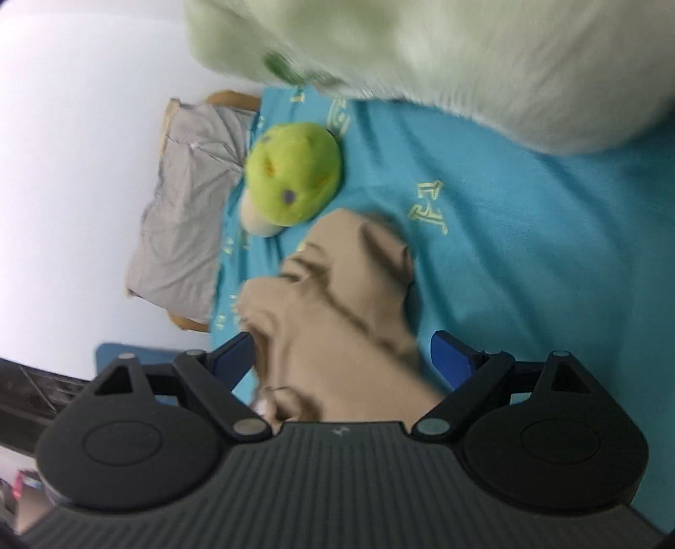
If I'm looking through this camera, how far away is the point at <572, 194>? -> The camera is 119 millimetres from the point at <572, 194>.
Depth-wise, which is further back, the point at <196, 55> or the point at <471, 92>? -> The point at <196, 55> is further.
What's the depth to the point at <123, 95>? -> The camera is 787 millimetres from the point at <123, 95>.
Estimate the distance from the camera to the point at <298, 450>. -> I'd estimate 51 millimetres.
